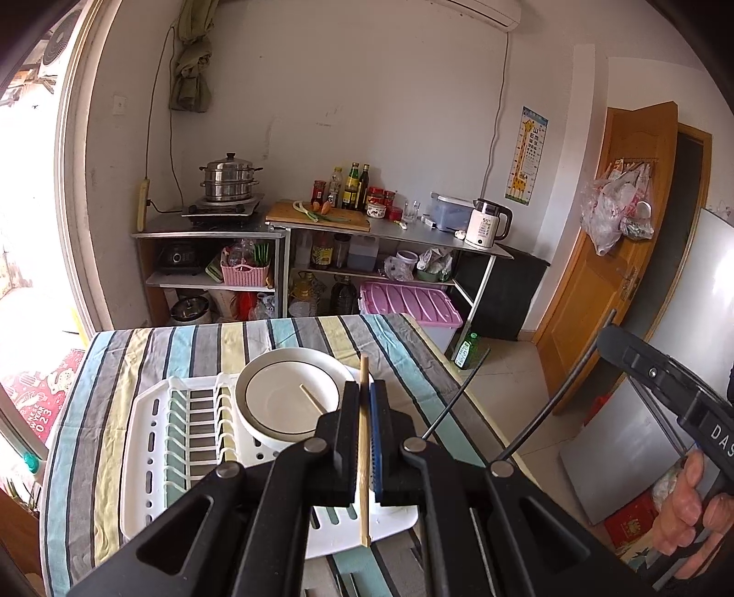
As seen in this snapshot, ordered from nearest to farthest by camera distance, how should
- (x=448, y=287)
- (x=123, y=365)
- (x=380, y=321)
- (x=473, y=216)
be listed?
1. (x=123, y=365)
2. (x=380, y=321)
3. (x=473, y=216)
4. (x=448, y=287)

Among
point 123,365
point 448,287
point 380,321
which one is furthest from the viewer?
point 448,287

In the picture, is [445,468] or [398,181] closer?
[445,468]

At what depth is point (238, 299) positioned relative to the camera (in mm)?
1267

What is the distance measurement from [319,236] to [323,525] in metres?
1.193

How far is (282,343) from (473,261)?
3.985 feet

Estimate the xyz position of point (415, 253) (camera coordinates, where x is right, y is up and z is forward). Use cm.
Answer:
(28.0, 32.4, 144.5)

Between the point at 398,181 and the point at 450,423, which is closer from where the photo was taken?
the point at 450,423

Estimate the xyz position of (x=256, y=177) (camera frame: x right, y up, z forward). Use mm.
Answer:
(-510, 657, 1167)

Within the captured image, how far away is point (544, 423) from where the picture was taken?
3.854 ft

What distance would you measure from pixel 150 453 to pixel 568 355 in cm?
176.9

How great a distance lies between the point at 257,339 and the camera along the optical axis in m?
0.452

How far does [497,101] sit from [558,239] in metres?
0.918

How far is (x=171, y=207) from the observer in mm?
1070

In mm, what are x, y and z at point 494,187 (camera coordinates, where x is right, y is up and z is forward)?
(753, 731, 1371)

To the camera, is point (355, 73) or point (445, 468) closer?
point (445, 468)

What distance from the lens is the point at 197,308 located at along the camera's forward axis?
1.162 meters

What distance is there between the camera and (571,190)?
1244 millimetres

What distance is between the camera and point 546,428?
114.5cm

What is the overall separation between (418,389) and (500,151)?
1496mm

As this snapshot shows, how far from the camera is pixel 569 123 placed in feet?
3.689

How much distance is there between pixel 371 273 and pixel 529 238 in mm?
1110

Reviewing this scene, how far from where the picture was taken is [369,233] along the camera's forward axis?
3.357 ft
